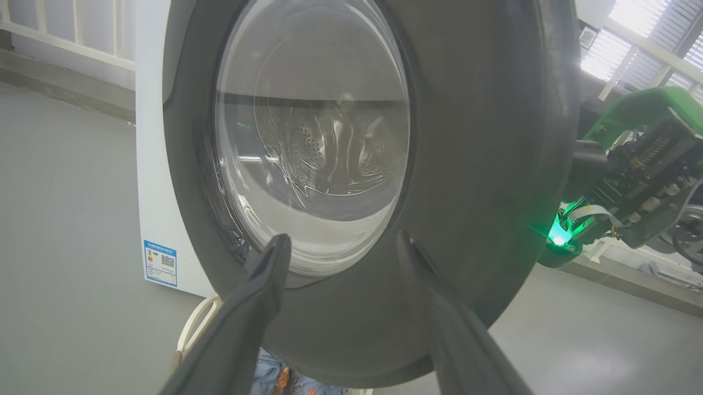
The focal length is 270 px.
How far away does the white railing at pixel (77,46) sit from the point where this was shot? I'd estimate 48.9 inches.
quick q: point (539,293) under 58 inches from the cam? Yes or no? yes
What's nearer the camera in this picture, point (133,215) or point (612,49)? I'd say point (133,215).
What's the range from the camera to point (577,372)? That's 32.1 inches.
How far does the camera sit from point (155,64)? It's about 14.6 inches away.
How far does point (154,140) lie from the point of view of this shot? Roughly 16.7 inches from the viewpoint.
Determine the distance from point (133,215) to the white railing at pixel (77,46). They're about 48.5 inches apart.
